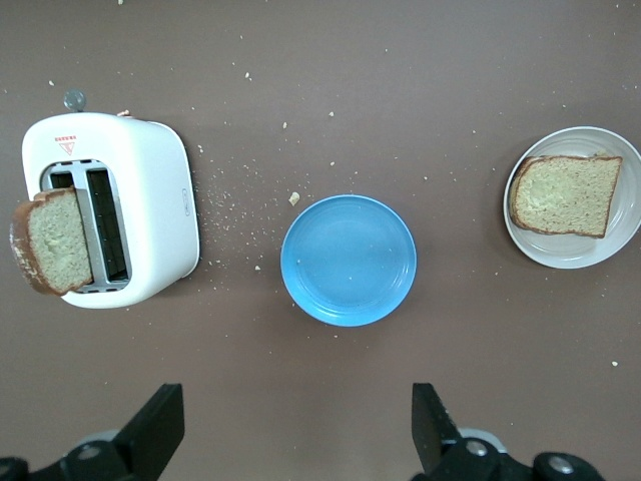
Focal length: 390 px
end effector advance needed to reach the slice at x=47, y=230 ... 230 millimetres
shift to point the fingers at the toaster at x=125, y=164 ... 206 millimetres to the left and 126 millimetres up
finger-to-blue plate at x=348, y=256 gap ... 426 millimetres
